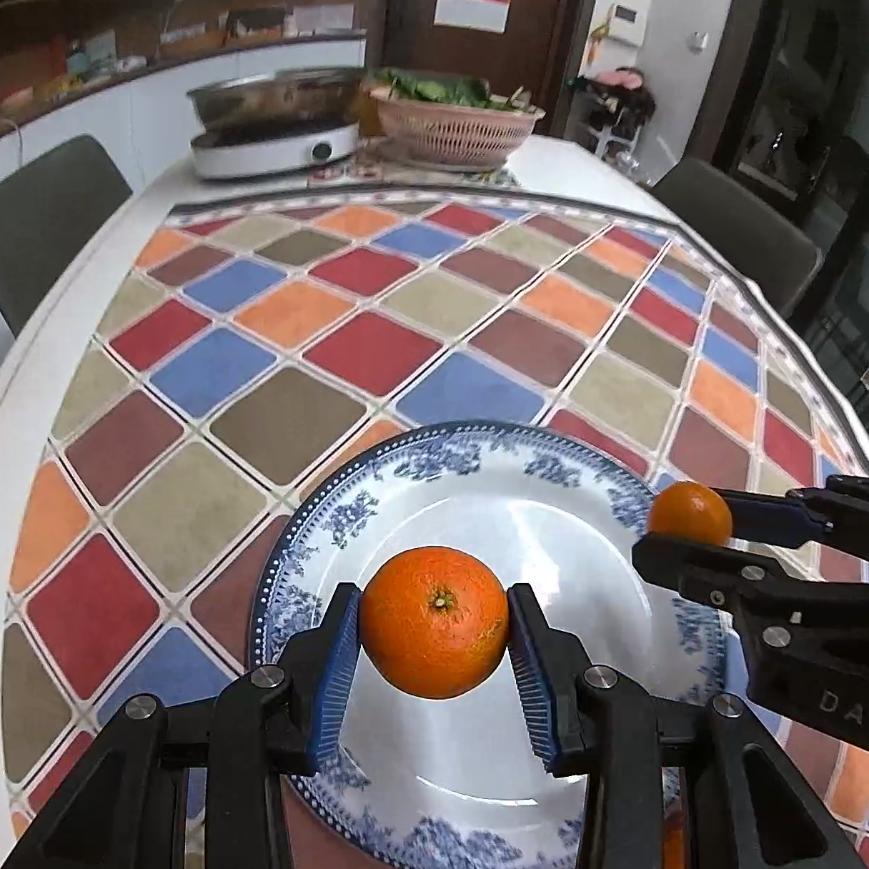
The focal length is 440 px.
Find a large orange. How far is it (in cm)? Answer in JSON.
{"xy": [431, 612], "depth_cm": 9.4}
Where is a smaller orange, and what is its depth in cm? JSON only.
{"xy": [689, 512], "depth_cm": 13.1}
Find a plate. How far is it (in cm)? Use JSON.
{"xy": [444, 790], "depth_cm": 14.1}
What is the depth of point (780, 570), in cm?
9.2
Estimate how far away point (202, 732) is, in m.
0.062
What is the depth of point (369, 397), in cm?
24.9
